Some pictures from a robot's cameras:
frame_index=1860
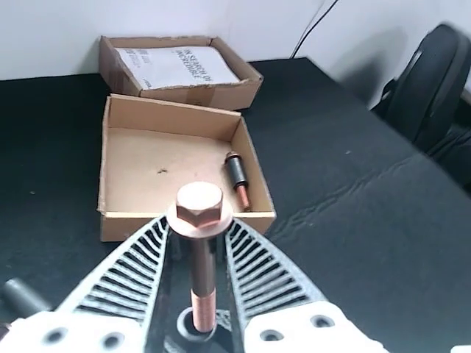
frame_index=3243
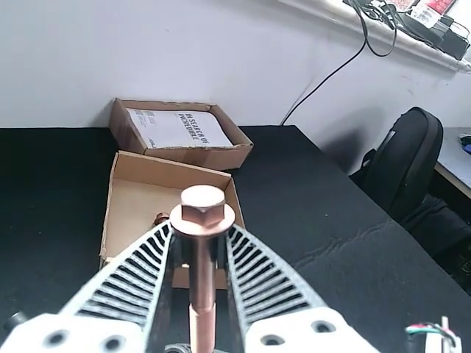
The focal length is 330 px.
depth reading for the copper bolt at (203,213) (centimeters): 11.2
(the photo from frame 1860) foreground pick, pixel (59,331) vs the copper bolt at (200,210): pixel (59,331)
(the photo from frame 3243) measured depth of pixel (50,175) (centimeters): 37.9
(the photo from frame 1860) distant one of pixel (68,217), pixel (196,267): pixel (68,217)
